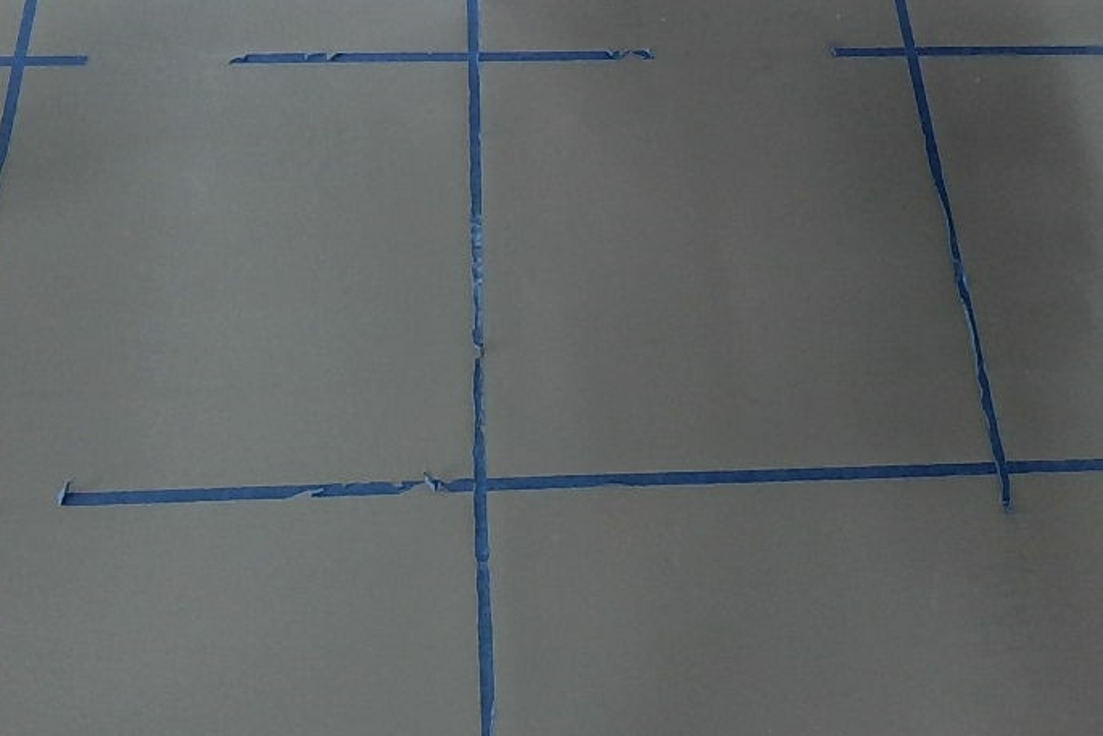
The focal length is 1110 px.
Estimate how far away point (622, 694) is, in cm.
78.1
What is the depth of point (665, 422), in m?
0.862
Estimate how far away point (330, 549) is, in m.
0.810
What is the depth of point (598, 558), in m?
0.816
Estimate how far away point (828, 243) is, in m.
0.932
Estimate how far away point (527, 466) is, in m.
0.841
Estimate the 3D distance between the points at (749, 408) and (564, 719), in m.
0.275
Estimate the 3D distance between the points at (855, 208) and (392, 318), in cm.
40.6
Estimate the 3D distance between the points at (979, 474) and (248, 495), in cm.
55.4
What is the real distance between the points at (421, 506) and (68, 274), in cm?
34.5
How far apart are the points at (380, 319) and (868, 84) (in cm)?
49.1
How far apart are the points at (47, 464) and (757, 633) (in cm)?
53.8
